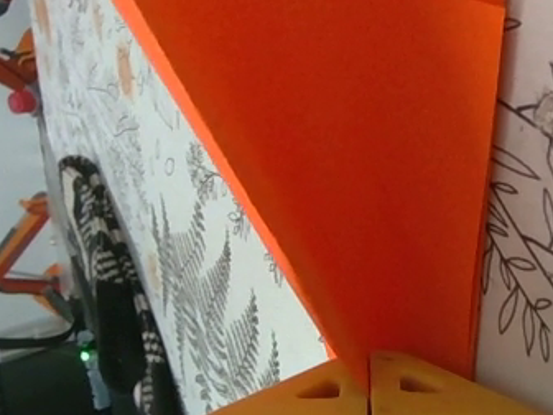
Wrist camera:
Along the gripper's own axes, the orange sheet at column 333, row 4 is offset from the fingertips by 0.4 cm left, 5.6 cm up and 0.3 cm back.
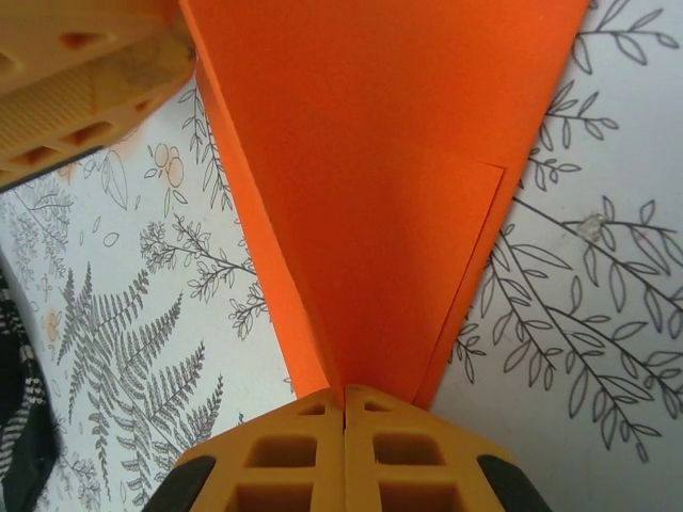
Along the gripper's own axes, the creased bright orange paper sheet at column 374, row 160 is offset from the fingertips by 0.6 cm right, 5.2 cm up and 1.4 cm forward.
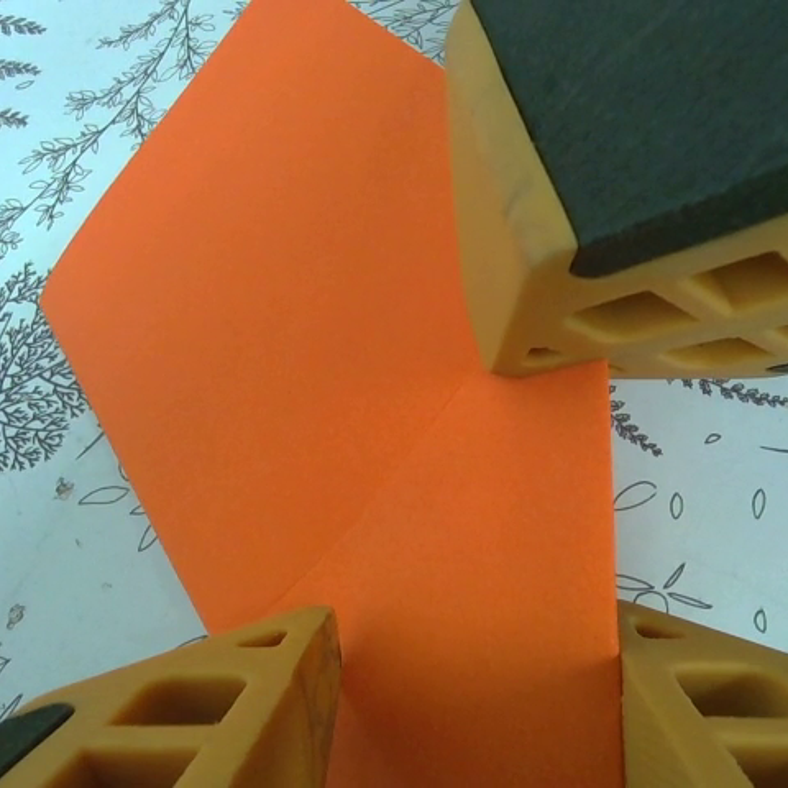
Along the gripper's own axes, the sheet at column 339, row 329 is offset from the fingertips by 2.1 cm left, 3.4 cm up and 3.7 cm forward.
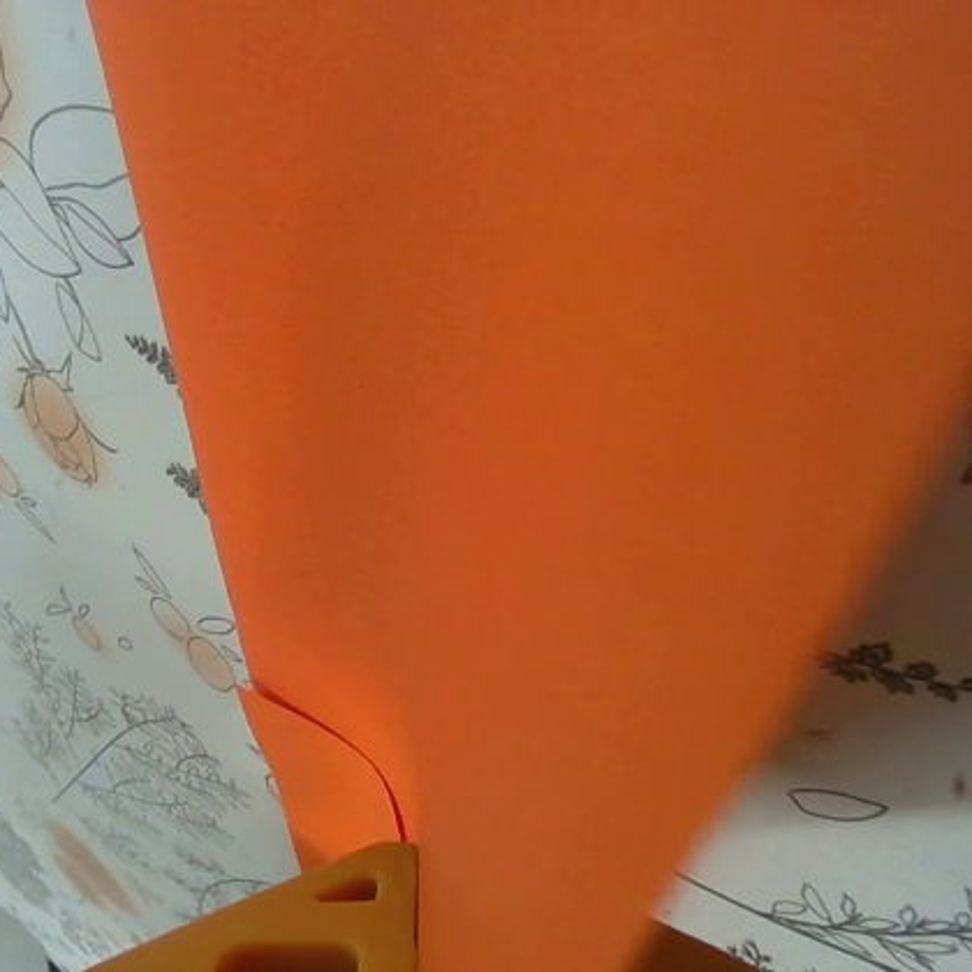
Along the gripper's own axes, the paper at column 598, row 420 is offset from the fingertips by 1.3 cm right, 5.0 cm up and 0.2 cm back.
